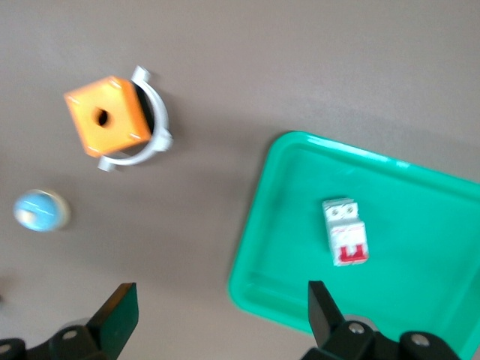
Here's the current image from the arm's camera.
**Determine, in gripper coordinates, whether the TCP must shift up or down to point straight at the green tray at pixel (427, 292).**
Down.

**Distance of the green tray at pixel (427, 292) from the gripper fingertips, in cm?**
36.5 cm.

